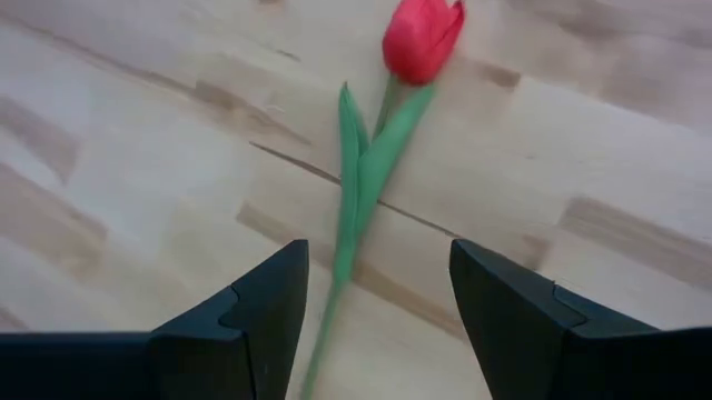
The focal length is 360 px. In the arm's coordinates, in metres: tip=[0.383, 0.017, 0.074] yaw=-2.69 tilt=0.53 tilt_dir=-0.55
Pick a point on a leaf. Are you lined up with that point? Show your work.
Leaf: at (379, 159)
Where the gripper would land: (421, 247)
Error right in the image: about -0.020 m
Error up in the image: about 0.045 m
Image right, in the arm's axes = (cos(yaw), sin(yaw)) = (cos(-2.69), sin(-2.69)) = (-0.900, -0.436)
Image up, in the arm's axes = (-sin(yaw), cos(yaw)) = (0.436, -0.900)
Move = error right * image right + error up * image up = -0.020 * (-0.900, -0.436) + 0.045 * (0.436, -0.900) = (0.038, -0.032) m
New position = tip + move = (0.383, 0.017) + (0.038, -0.032) = (0.421, -0.015) m
Distance to move = sqrt(0.038^2 + (-0.032)^2) = 0.050 m
Lined up (within 0.02 m)? 0.050 >= 0.02, so no
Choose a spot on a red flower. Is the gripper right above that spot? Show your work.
Red flower: at (426, 22)
Where the gripper would land: (421, 247)
Error right in the image: about 0.007 m
Error up in the image: about 0.104 m
Image right, in the arm's axes = (cos(yaw), sin(yaw)) = (cos(-2.69), sin(-2.69)) = (-0.900, -0.436)
Image up, in the arm's axes = (-sin(yaw), cos(yaw)) = (0.436, -0.900)
Move = error right * image right + error up * image up = 0.007 * (-0.900, -0.436) + 0.104 * (0.436, -0.900) = (0.039, -0.097) m
New position = tip + move = (0.383, 0.017) + (0.039, -0.097) = (0.422, -0.080) m
Distance to move = sqrt(0.039^2 + (-0.097)^2) = 0.105 m
Lined up (within 0.02 m)? 0.105 >= 0.02, so no
